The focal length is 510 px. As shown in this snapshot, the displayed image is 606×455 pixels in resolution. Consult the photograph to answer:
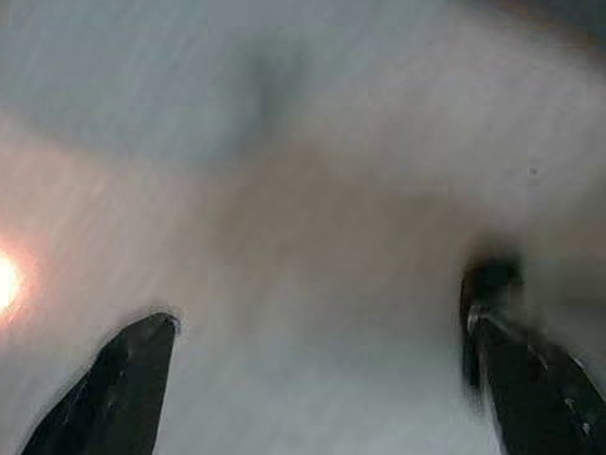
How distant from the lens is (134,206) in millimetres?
635

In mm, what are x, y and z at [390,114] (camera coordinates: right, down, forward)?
(107, -139, 633)

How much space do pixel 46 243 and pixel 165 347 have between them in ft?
2.032

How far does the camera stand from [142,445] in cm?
8.7

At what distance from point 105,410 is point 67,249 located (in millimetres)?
628

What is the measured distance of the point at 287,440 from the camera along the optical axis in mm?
646

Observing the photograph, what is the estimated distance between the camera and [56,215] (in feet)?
2.106

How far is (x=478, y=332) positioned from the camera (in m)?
0.110

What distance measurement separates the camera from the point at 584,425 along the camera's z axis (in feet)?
0.241

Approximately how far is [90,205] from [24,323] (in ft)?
0.597

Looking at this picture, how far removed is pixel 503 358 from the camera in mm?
97

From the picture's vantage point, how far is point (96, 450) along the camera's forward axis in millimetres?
69

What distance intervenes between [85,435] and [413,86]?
0.617m

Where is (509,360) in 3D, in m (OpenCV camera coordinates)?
(0.038, 0.025, 0.095)

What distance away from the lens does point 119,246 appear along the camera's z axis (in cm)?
63.6

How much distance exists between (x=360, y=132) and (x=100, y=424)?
590 mm

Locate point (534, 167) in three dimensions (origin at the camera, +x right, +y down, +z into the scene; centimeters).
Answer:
(28.8, -7.4, 64.3)
